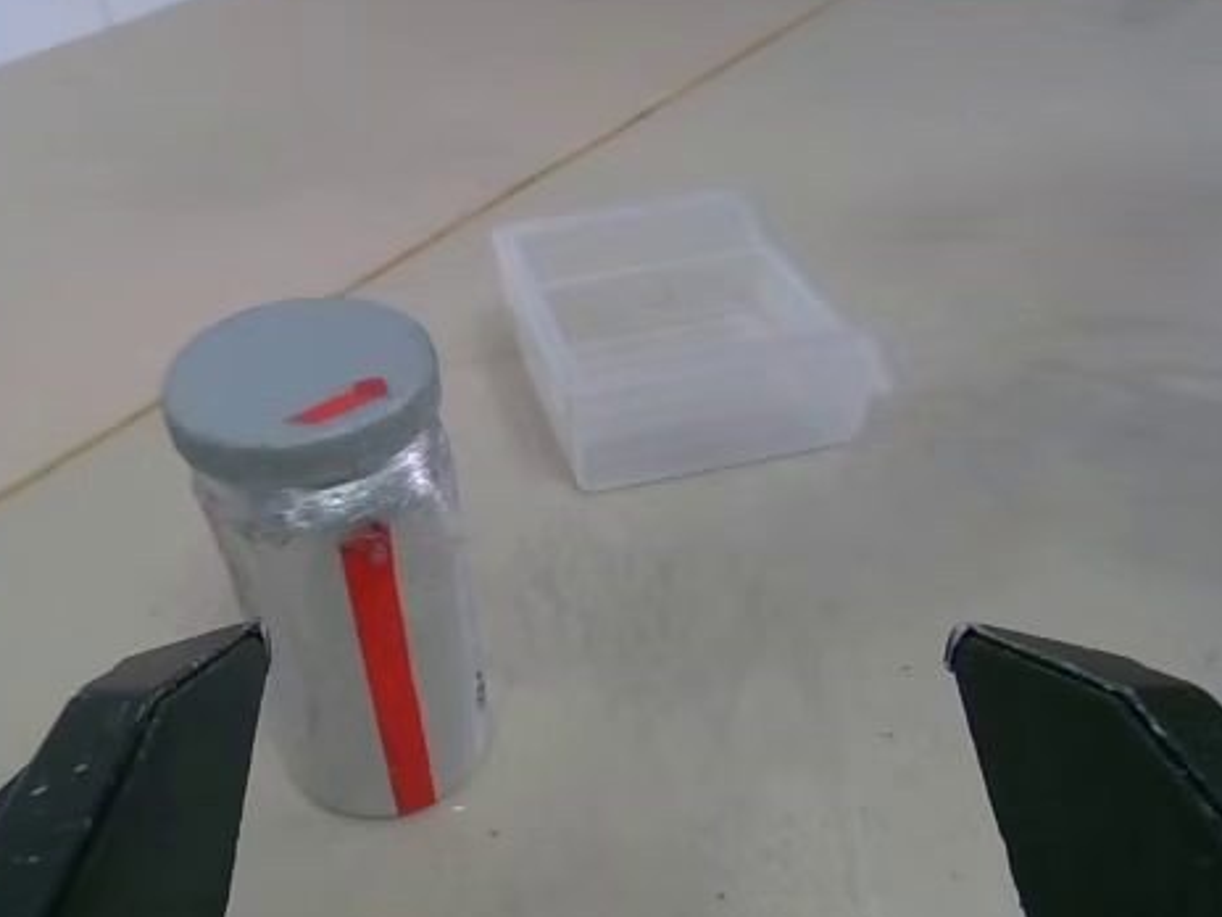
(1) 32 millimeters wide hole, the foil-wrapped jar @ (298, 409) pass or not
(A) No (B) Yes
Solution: A
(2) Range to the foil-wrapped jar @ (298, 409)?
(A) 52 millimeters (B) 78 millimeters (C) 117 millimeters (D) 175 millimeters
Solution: D
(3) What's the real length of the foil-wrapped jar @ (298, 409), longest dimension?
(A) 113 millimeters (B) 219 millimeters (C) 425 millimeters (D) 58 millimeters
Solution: A
